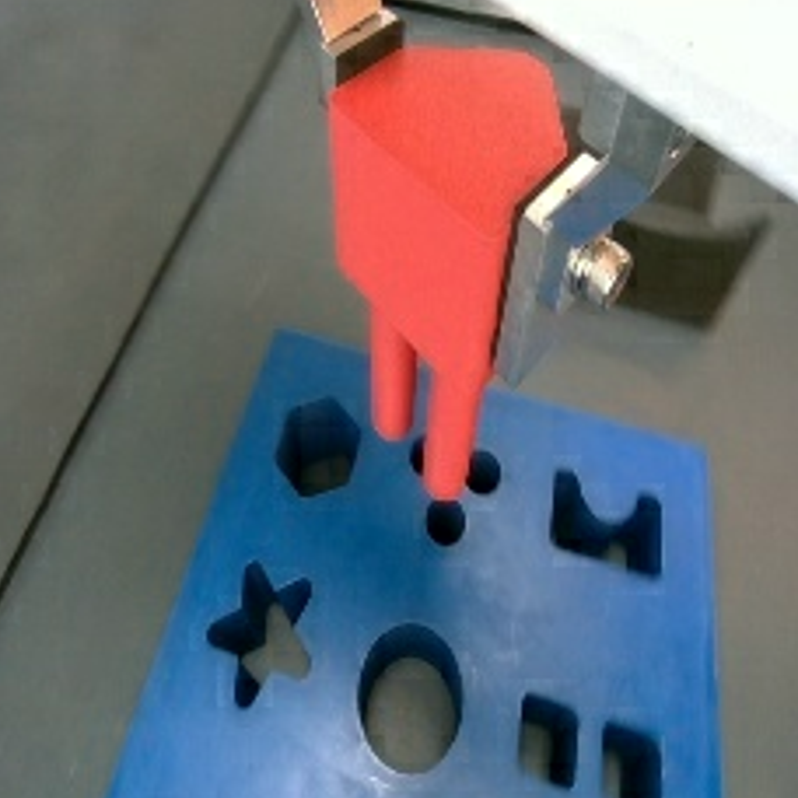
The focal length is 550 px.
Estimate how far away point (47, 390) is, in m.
0.317
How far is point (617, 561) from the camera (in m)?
0.293
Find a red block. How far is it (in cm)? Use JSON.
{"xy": [435, 152], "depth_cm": 13.1}
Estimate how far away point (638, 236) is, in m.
0.331
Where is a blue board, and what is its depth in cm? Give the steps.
Location: (568, 596)
Edges: (187, 575), (712, 575)
Span in the image = 712 − 187 = 525 px
Actual span ≈ 23.6 cm
Depth = focal length × actual span ÷ span in the image = 550 × 23.6 ÷ 525 = 24.7 cm
